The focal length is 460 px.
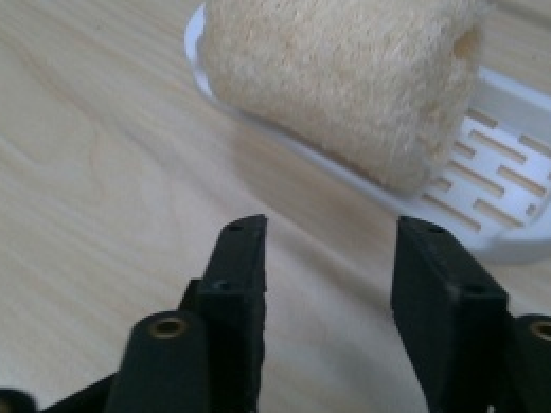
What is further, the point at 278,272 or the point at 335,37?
the point at 278,272

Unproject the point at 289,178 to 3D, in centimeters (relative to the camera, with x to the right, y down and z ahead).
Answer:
(0.5, -1.0, 16.8)

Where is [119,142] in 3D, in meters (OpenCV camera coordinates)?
(-0.061, -0.025, 0.182)

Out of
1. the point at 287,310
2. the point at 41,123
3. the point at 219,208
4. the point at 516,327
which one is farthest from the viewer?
the point at 41,123

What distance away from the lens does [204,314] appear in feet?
0.24

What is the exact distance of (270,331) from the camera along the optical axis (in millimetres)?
141

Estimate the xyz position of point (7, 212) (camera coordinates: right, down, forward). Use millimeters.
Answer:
(-98, 2, 169)

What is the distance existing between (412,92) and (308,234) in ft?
0.19

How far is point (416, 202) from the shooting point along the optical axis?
6.23 inches

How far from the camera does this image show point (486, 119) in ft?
0.57

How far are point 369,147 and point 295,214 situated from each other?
4.0cm

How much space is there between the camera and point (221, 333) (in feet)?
0.24

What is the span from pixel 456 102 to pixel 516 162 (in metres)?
0.04

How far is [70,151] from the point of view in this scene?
182 millimetres

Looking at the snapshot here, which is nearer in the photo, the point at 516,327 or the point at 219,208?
the point at 516,327

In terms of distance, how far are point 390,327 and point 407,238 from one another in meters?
0.06

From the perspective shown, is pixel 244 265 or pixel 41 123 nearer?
pixel 244 265

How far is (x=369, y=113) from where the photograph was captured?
126mm

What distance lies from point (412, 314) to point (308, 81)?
0.229 feet

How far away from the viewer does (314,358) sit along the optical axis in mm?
136

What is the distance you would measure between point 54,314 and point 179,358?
10.4cm

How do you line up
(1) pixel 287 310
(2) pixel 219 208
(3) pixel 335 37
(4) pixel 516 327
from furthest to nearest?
(2) pixel 219 208
(1) pixel 287 310
(3) pixel 335 37
(4) pixel 516 327

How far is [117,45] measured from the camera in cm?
21.1
